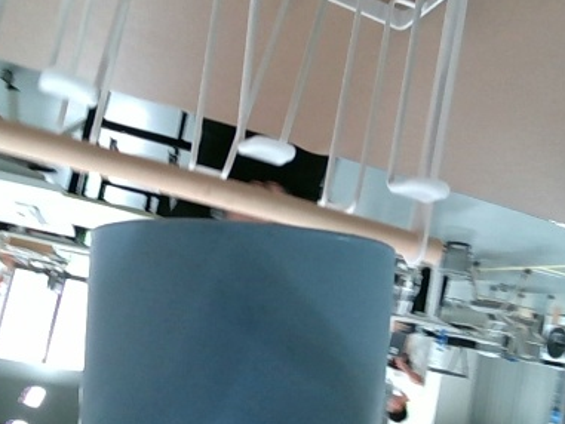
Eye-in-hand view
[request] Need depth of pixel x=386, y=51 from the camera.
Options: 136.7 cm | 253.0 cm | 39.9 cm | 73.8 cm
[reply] 39.9 cm
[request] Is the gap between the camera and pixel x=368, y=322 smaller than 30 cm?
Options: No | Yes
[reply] Yes
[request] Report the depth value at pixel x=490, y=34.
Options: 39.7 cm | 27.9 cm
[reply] 39.7 cm
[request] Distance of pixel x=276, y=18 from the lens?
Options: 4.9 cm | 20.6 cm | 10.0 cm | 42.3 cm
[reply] 42.3 cm
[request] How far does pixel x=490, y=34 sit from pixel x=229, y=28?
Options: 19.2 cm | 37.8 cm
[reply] 19.2 cm
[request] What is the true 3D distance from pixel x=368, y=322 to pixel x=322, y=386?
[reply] 1.7 cm
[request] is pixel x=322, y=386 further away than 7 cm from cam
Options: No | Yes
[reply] Yes
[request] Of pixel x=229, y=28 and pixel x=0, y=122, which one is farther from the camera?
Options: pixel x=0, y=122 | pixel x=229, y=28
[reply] pixel x=229, y=28
